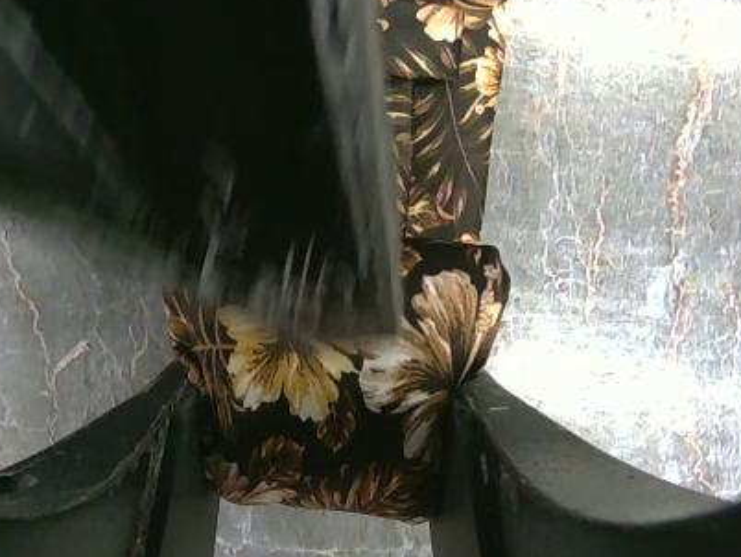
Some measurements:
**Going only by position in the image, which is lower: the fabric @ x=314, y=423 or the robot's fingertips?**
the fabric @ x=314, y=423

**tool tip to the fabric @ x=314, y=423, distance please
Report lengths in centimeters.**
4.2 cm

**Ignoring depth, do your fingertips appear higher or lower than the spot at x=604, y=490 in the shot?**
higher

